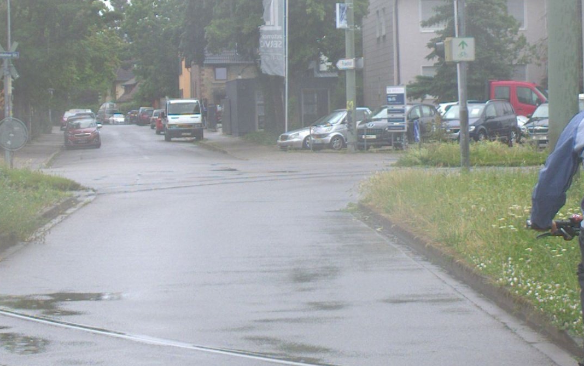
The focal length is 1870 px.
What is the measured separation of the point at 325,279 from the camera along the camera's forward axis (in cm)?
1694

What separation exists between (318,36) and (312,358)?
6680 cm

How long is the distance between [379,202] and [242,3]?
166ft

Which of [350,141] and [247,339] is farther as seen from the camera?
[350,141]

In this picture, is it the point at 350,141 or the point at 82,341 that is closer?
the point at 82,341

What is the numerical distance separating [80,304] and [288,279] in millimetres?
2552

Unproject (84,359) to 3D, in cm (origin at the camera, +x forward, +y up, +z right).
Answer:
(1167, -109, -129)

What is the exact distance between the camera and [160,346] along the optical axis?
1222cm

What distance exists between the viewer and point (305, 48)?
3075 inches

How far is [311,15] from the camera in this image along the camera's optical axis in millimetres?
77324

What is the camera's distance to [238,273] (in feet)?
57.4

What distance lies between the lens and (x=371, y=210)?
96.8ft

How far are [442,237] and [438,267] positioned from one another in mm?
2143

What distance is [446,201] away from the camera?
23.9 metres

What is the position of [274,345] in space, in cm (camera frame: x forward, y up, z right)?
(1211, -104, -11)

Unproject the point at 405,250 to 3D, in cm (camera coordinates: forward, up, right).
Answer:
(2052, -73, 124)

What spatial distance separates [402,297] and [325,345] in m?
3.09

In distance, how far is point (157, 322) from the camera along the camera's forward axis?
13.7 meters

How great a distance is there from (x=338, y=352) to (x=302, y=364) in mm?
672

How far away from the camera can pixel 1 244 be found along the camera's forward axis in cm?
1966
